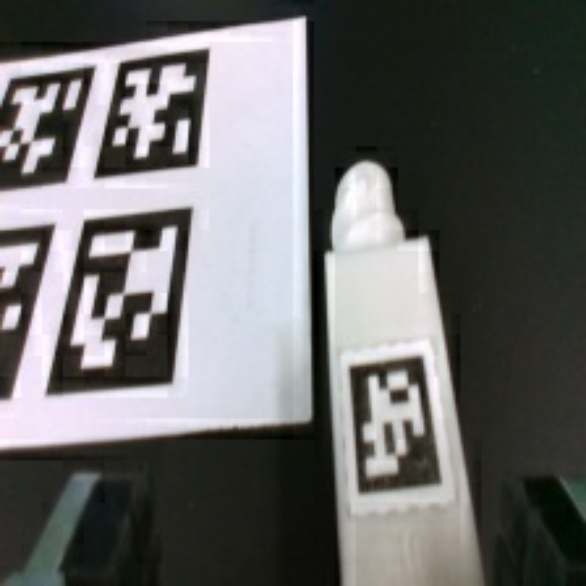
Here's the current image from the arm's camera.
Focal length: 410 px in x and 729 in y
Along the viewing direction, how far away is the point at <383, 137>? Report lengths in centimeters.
17.8

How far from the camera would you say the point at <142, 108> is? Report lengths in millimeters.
198

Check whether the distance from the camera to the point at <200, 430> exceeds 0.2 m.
No

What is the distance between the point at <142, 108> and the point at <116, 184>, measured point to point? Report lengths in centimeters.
2.8

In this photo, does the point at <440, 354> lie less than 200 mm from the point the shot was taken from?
Yes

